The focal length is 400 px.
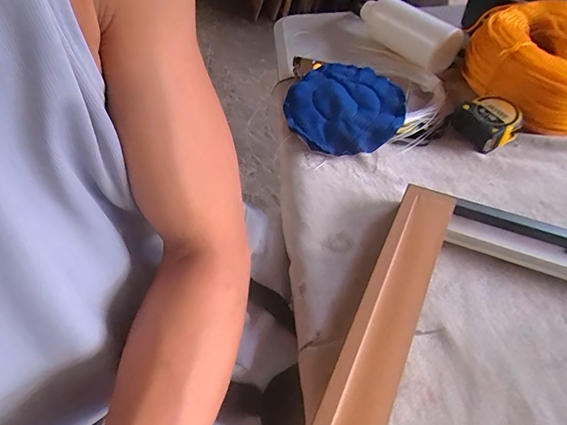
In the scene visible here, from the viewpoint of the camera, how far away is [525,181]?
1.543ft

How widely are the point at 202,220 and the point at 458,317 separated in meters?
0.250

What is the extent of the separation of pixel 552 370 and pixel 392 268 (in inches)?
5.86

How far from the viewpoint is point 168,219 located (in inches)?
9.95

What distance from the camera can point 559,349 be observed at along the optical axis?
33.9 centimetres

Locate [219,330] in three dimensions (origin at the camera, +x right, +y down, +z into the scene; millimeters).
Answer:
(-40, 74, 254)

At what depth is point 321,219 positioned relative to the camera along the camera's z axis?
17.31 inches

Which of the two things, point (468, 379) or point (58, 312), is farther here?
point (468, 379)

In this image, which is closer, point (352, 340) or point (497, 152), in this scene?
point (352, 340)

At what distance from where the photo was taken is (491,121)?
50.1cm

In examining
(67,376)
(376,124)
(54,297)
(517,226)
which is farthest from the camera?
(376,124)

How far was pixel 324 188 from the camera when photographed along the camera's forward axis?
1.555 feet

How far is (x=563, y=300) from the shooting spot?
1.207 feet

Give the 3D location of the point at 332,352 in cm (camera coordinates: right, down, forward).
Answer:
(4.1, 11.7, 33.7)

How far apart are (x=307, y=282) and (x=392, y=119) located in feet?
0.808

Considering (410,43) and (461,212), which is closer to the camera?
(461,212)

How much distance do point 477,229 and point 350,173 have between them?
0.507 ft

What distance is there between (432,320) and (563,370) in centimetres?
10.5

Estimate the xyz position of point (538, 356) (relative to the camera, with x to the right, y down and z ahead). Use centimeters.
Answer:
(21.3, 12.0, 33.7)

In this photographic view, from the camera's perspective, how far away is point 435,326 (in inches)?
14.04

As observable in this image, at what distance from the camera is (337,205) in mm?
456

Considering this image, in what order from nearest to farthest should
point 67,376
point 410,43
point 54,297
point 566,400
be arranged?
point 54,297, point 67,376, point 566,400, point 410,43

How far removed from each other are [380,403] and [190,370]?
140 millimetres
